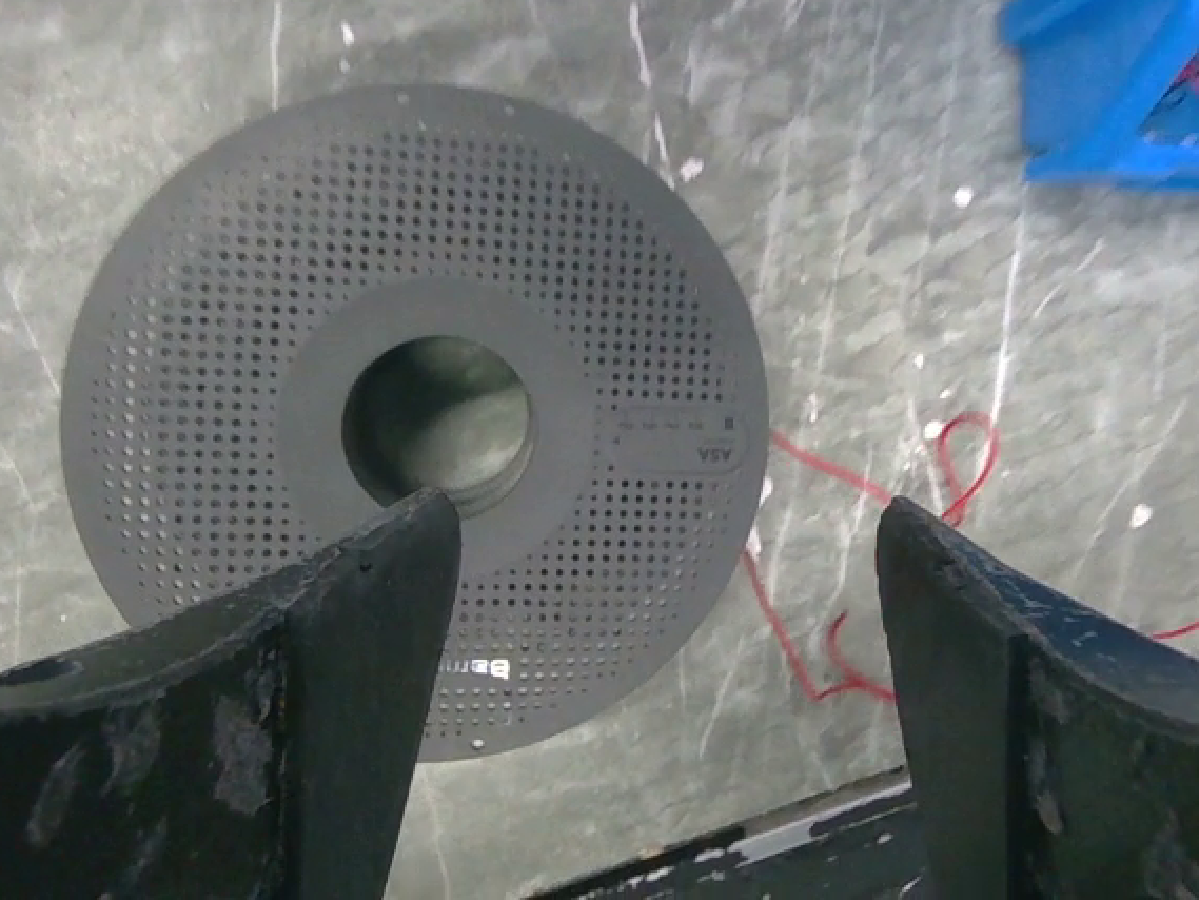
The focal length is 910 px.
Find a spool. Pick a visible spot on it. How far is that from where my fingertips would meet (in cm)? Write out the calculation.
Where the fingertips would meet: at (666, 506), depth ≈ 14.9 cm
Spool: at (418, 300), depth ≈ 26.1 cm
Ahead = object depth − fingertip depth = 26.1 − 14.9 = 11.2 cm
Right of the fingertips ≈ -7.6 cm
Down from the fingertips ≈ -4.6 cm
Straight-line distance = √(ahead² + right² + down²) = √(11.2² + (-7.6)² + (-4.6)²) = 14.3 cm
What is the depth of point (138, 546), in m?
0.248
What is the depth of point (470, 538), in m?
0.269
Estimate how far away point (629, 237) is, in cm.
27.4
